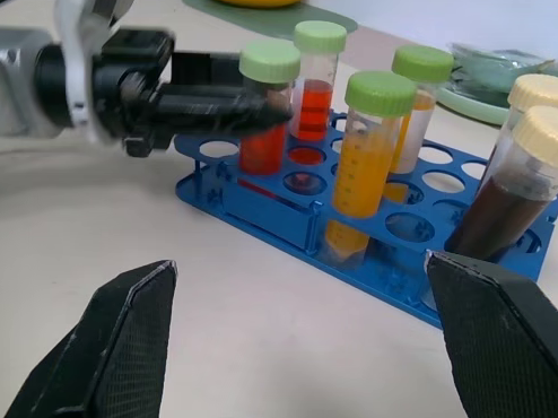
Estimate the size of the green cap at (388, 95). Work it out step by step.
Physical size ≈ 3.3 cm
Opposite edges: (347, 86), (414, 101)
Size in the image = √((414 − 347)² + (101 − 86)²) = 69 px
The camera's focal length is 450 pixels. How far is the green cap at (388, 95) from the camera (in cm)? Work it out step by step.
Depth = focal length × physical size / size in the image = 450 × 3.3 / 69 = 21.5 cm
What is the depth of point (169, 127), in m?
0.248
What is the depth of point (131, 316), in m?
0.072
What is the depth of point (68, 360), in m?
0.063
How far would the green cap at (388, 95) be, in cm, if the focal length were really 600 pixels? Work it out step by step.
Depth = focal length × physical size / size in the image = 600 × 3.3 / 69 = 28.7 cm
